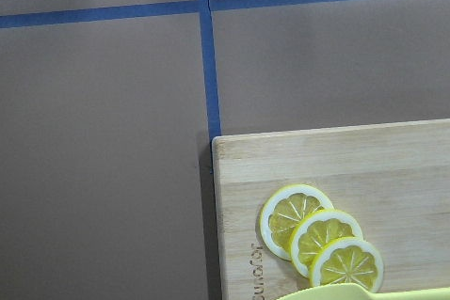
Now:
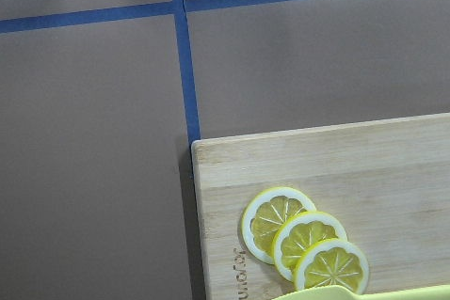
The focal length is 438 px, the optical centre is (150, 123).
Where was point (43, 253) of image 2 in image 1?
[64, 242]
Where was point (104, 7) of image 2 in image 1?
[132, 3]
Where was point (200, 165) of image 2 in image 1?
[221, 160]
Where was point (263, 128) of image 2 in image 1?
[283, 126]
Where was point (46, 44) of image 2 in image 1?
[74, 38]
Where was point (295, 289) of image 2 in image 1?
[310, 285]
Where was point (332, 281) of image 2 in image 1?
[347, 279]
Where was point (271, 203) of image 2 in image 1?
[289, 200]
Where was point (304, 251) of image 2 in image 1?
[321, 248]
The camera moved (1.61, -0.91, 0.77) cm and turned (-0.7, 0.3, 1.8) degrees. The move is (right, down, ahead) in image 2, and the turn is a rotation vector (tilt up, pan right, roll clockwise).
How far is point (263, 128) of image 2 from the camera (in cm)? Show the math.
Same point in image 1: (283, 126)
Lens distortion: small
Without the rotation = (283, 126) rotated by (0.7, -0.3, -1.8) degrees = (280, 117)
Parallax in x = 280 − 263 = 17 px
Pixels from centre = 280 − 150 = 130 px
Depth = (focal length × move right − pixels from centre × move ahead) ÷ parallax = (438 × 1.61 − 130 × 0.77) ÷ 17 = (705.18 − 100.1) ÷ 17 = 605.08 ÷ 17 = 35.6 cm
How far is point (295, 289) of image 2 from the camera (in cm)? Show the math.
Same point in image 1: (310, 285)
Lens distortion: small
Without the rotation = (310, 285) rotated by (0.7, -0.3, -1.8) degrees = (312, 274)
Parallax in x = 312 − 295 = 17 px
Pixels from centre = 312 − 150 = 162 px
Depth = (focal length × move right − pixels from centre × move ahead) ÷ parallax = (438 × 1.61 − 162 × 0.77) ÷ 17 = (705.18 − 124.74) ÷ 17 = 580.44 ÷ 17 = 34.1 cm
